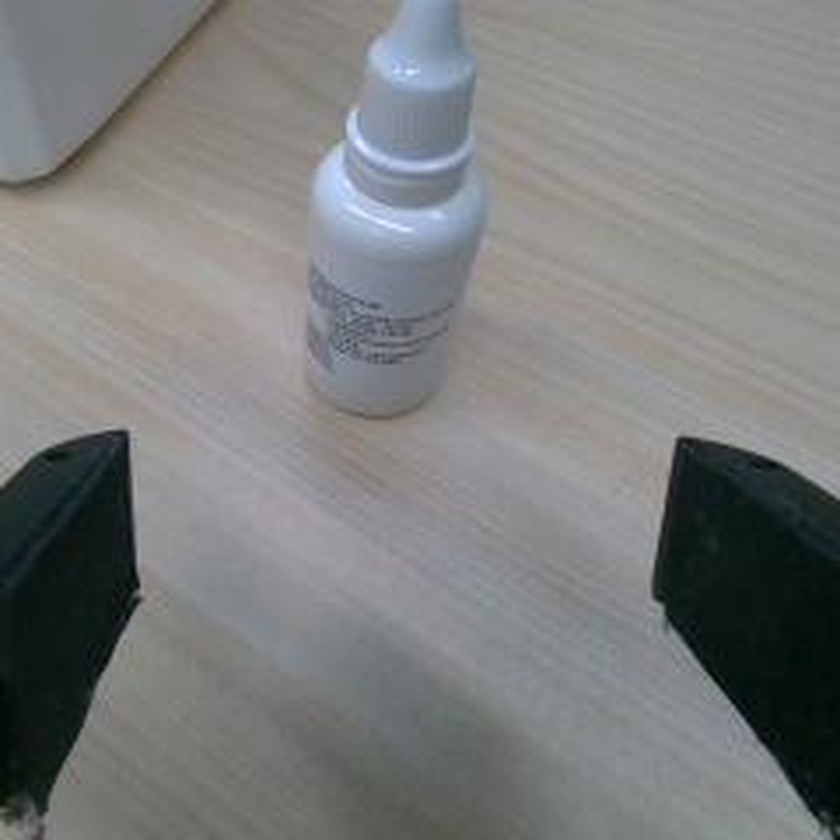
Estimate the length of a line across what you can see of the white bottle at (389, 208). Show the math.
Physical size ≈ 2.9 cm
Endpoints: (313, 208), (484, 208)
Size in the image = 484 - 313 = 171 px
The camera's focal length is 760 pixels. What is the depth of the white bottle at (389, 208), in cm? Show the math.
Depth = focal length * physical size / size in the image = 760 * 2.9 / 171 = 12.9 cm
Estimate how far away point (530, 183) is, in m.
0.213
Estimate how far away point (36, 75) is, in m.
0.173
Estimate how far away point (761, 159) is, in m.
0.224
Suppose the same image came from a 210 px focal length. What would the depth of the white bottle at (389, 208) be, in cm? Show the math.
Depth = focal length * physical size / size in the image = 210 * 2.9 / 171 = 3.6 cm
